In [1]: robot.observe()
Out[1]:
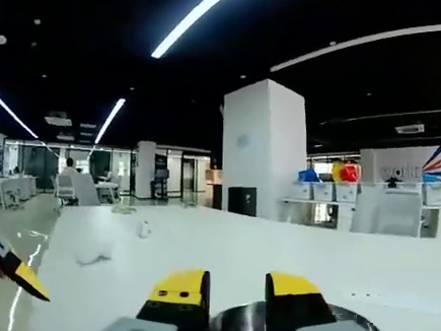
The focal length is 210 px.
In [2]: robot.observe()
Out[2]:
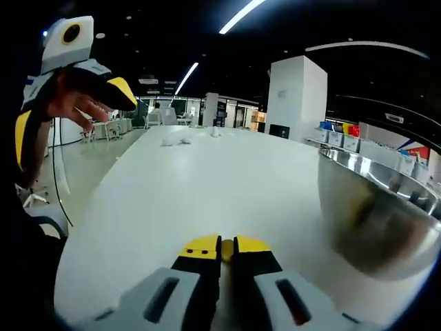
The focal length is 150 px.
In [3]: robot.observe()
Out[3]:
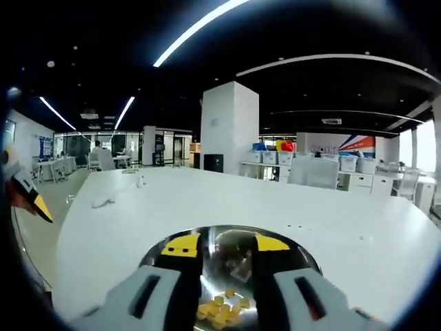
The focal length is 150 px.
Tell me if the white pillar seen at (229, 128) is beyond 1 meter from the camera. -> yes
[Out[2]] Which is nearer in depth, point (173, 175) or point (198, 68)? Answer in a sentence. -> Comparing point (173, 175) with point (198, 68), the nearer to the camera is point (173, 175).
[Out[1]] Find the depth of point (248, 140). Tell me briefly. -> The depth of point (248, 140) is 3.26 meters.
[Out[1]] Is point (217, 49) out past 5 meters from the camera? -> no
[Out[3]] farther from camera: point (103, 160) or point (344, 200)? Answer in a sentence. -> Comparing point (103, 160) with point (344, 200), the object at greater depth is point (103, 160).
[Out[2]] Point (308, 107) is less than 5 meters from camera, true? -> yes
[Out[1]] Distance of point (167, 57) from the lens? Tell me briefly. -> Point (167, 57) has a depth from the camera of 2.81 meters.
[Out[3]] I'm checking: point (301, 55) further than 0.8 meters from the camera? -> yes
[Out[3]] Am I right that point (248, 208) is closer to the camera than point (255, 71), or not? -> yes
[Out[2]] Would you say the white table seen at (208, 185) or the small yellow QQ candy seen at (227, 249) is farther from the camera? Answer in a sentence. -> For the white table seen at (208, 185) versus the small yellow QQ candy seen at (227, 249), the deeper object is the white table.
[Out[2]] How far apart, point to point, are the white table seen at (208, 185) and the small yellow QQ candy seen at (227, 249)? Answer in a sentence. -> The real-world distance between the white table seen at (208, 185) and the small yellow QQ candy seen at (227, 249) is approximately 0.13 meters.
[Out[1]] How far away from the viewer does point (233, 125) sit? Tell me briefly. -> In camera coordinates, point (233, 125) has a depth of 3.57 meters.
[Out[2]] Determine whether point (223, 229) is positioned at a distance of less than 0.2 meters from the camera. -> yes
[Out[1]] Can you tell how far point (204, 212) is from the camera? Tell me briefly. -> In camera coordinates, point (204, 212) has a depth of 1.52 meters.
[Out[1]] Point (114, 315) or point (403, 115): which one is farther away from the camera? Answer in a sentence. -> Seen from the camera, of point (114, 315) and point (403, 115) the further one is point (403, 115).
